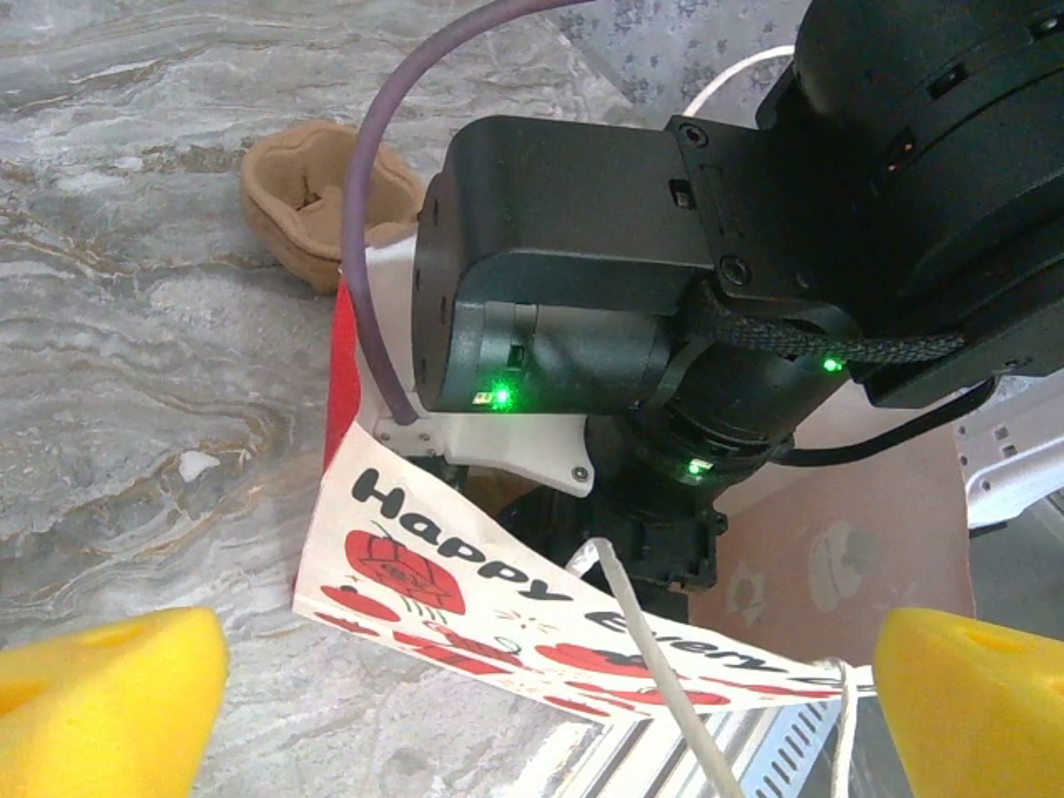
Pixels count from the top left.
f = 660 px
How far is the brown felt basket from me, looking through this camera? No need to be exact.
Looking through the camera, the brown felt basket is about 0.44 m away.
